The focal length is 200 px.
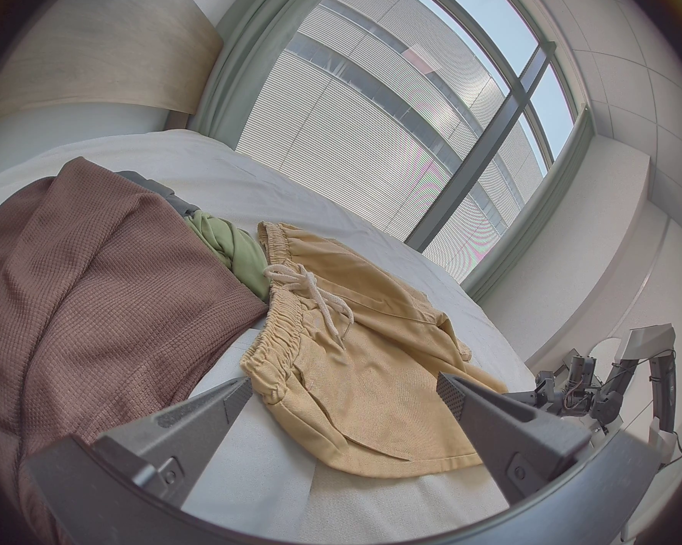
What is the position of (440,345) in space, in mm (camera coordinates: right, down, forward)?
(151, 109, 270)

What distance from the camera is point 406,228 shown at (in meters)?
1.466

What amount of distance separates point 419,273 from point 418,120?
3.317ft

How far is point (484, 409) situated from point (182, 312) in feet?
0.543

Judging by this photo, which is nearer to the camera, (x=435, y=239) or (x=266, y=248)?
(x=266, y=248)

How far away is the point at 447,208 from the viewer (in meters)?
1.293

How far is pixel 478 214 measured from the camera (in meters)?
1.394

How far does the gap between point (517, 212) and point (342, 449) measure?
2.265m

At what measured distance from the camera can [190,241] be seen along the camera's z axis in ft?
0.470

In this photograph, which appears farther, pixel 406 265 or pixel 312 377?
pixel 406 265

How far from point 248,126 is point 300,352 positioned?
1200mm

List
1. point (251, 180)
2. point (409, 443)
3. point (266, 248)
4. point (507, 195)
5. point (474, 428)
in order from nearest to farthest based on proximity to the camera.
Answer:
point (474, 428) → point (409, 443) → point (266, 248) → point (251, 180) → point (507, 195)

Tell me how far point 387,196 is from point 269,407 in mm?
1372

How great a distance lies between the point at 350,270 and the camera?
10.45 inches

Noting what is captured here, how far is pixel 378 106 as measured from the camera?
0.949 metres

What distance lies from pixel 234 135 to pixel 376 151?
80.6 centimetres

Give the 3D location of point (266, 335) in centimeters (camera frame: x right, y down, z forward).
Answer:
(-4.9, 4.1, 12.2)

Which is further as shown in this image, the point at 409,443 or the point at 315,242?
the point at 315,242

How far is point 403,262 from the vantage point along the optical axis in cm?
78.5

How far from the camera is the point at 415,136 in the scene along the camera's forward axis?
1.085 meters

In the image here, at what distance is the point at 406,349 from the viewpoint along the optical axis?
254 millimetres

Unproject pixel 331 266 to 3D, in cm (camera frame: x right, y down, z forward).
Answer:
(-1.2, -0.8, 26.3)

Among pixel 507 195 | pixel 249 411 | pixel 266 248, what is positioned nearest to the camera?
pixel 249 411
